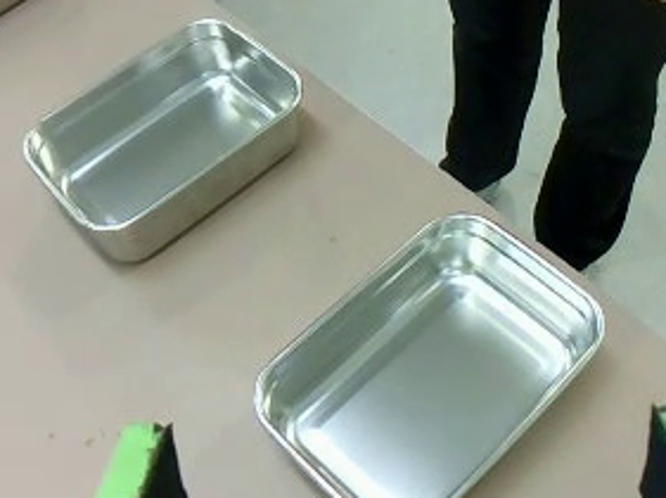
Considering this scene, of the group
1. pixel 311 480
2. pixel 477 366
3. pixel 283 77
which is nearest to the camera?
pixel 311 480

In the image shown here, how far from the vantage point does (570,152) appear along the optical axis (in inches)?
50.22

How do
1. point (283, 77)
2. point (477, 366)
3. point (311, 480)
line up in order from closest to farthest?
point (311, 480)
point (477, 366)
point (283, 77)

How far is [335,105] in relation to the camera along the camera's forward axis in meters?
0.646

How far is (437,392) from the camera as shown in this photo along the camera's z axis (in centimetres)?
51.3

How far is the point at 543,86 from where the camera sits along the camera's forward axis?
6.047 ft

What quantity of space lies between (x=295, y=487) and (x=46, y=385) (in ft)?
0.583

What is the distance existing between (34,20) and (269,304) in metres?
0.385

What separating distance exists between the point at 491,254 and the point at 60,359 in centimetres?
28.7

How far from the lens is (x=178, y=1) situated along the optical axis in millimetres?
732

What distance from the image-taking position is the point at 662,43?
1044mm

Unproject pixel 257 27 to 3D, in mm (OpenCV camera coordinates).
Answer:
(-188, -541, 2036)

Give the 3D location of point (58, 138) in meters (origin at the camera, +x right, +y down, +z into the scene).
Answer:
(-0.202, -0.079, 0.601)

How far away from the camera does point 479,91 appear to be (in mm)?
1395

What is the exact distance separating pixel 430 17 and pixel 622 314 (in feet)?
5.198

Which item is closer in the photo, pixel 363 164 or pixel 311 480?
pixel 311 480

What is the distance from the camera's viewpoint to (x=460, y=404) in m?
0.508

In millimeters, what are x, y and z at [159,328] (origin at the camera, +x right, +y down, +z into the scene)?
(-113, 52, 551)

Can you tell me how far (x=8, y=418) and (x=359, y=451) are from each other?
0.227m

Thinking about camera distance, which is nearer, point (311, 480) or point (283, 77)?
point (311, 480)

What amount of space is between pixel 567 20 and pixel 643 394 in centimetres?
67.6

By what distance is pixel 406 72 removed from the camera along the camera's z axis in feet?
6.234

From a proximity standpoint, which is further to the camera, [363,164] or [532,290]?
[363,164]
